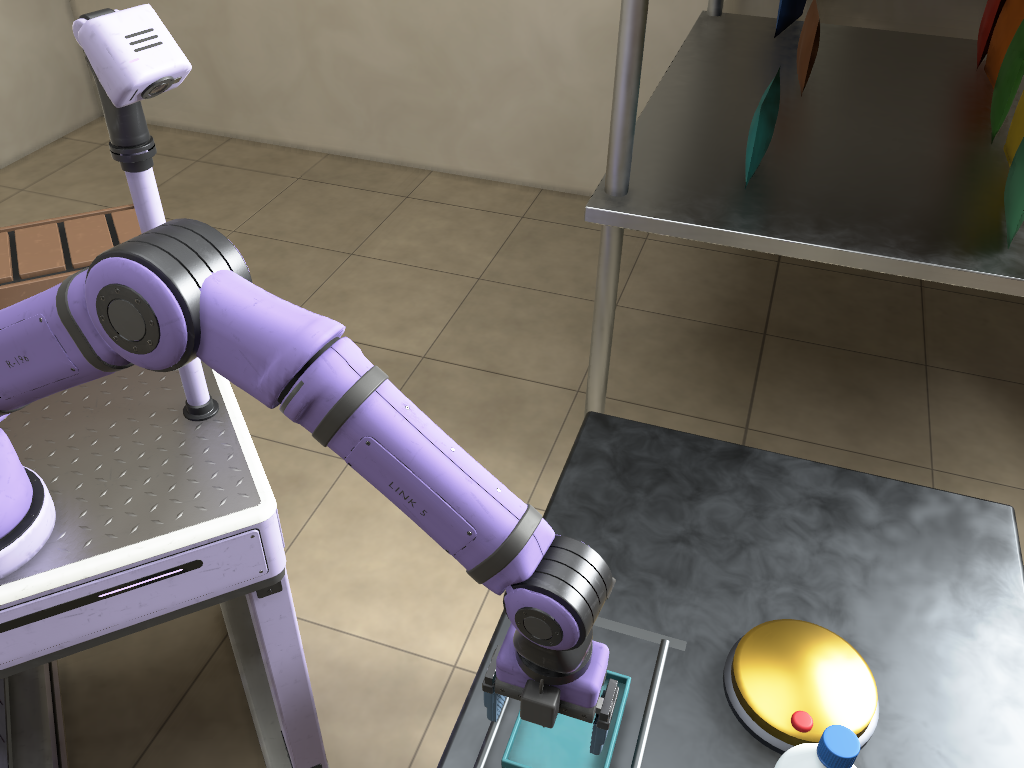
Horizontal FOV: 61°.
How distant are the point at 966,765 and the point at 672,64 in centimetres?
223.4

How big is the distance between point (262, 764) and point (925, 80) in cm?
262.5

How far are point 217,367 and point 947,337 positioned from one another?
305.3 cm

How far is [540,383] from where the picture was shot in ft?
9.574

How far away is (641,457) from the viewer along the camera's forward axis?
1.498 metres

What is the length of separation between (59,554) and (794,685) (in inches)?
36.84

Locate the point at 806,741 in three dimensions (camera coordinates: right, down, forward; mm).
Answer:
(356, 432, 1061)

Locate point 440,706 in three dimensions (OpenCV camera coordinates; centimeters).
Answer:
(-16.1, 72.8, 198.2)

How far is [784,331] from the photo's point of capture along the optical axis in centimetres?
318.4

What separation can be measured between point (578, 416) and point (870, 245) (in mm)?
1149

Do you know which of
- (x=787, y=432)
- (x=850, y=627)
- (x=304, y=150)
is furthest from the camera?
(x=304, y=150)

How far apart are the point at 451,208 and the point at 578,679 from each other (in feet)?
10.843

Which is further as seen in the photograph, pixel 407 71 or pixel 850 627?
pixel 407 71

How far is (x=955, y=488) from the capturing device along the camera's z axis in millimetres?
2562

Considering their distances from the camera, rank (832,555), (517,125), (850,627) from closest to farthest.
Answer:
1. (850,627)
2. (832,555)
3. (517,125)

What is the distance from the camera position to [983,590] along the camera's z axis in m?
1.286

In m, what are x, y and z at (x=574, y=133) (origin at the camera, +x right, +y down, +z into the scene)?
(0.275, -1.101, 3.859)

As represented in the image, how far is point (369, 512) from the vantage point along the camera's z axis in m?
2.446

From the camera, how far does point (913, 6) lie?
316.0cm

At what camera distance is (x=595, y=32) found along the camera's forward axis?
3575mm

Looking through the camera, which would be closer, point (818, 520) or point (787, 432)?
point (818, 520)

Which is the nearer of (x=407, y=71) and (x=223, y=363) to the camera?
(x=223, y=363)

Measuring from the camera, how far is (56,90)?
14.246 ft
